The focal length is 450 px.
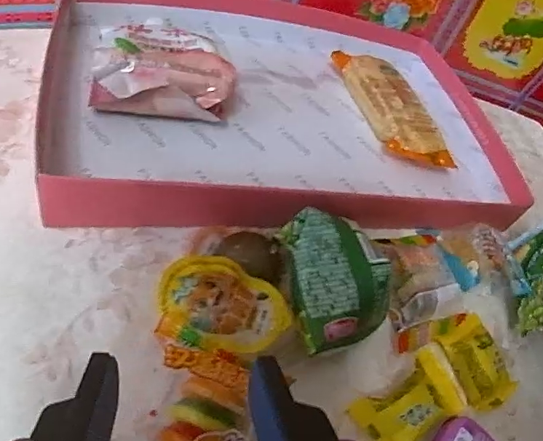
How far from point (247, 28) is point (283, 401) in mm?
271

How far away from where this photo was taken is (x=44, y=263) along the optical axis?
15.8 centimetres

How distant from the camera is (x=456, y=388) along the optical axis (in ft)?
0.56

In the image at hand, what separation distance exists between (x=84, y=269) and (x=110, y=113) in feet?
0.30

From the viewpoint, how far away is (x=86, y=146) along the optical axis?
19.7cm

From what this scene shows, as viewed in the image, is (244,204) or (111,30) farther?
(111,30)

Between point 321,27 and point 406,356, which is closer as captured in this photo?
point 406,356

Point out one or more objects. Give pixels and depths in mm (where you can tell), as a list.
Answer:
- pink foil pack [162,80]: 196 mm
- clear orange gummy packet [206,411]
- orange bar [395,109]: 268 mm

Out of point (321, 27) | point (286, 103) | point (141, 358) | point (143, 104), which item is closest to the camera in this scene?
point (141, 358)

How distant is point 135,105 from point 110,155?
0.090ft

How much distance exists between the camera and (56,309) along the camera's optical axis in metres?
0.15

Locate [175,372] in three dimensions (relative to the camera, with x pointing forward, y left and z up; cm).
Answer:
(15.0, 3.3, -5.5)

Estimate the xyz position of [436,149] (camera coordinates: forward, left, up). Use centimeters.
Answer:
(26.5, -10.5, 4.5)

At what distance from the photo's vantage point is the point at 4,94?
0.670 feet

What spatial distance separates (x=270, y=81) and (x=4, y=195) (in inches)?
6.94

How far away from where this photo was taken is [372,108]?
27.5 cm

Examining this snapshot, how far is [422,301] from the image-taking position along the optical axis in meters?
0.19

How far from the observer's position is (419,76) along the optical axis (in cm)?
34.6
